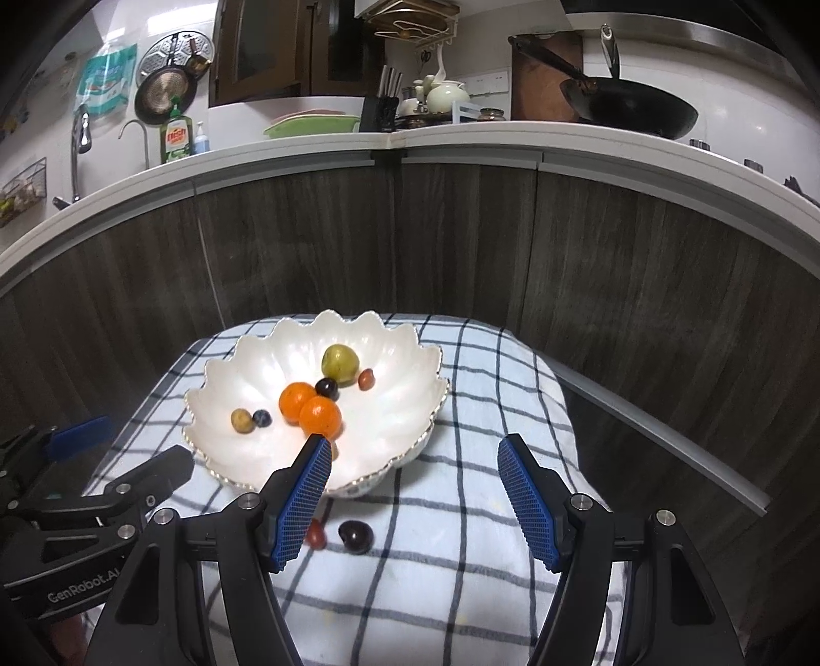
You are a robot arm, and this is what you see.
<question>If you sort the soap bottle at pixel (200, 142) and the green fruit at pixel (340, 361) by x ascending, which is at index 0, the green fruit at pixel (340, 361) or the soap bottle at pixel (200, 142)?</question>
<answer>The soap bottle.</answer>
<question>Supposing the image were spun a quarter turn four times, would the soap bottle at pixel (200, 142) lie to the left or right of the green fruit at pixel (340, 361)?</question>
<answer>Left.</answer>
<question>With depth measured from the camera, does `depth(the soap bottle at pixel (200, 142)) < depth(the green fruit at pixel (340, 361))` hold?</question>
<answer>No.</answer>
<question>If an editor dragged the two together until they overlapped, respecting occlusion by depth, which of the dark fruit at pixel (357, 535) or the soap bottle at pixel (200, 142) would stay fully visible?</question>
<answer>The dark fruit.</answer>
